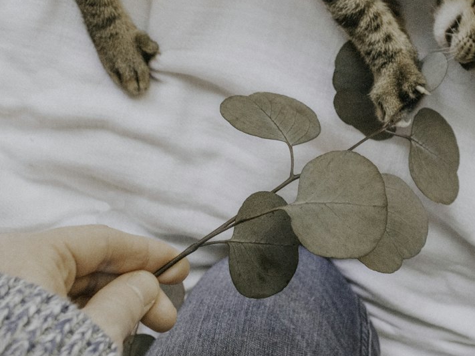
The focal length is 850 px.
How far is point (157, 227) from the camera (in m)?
0.680
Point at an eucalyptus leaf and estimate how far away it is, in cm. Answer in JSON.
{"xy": [262, 246], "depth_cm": 45.4}
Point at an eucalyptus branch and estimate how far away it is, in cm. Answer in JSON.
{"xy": [331, 189], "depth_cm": 44.6}
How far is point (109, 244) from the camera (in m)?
0.494
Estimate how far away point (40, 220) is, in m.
0.674
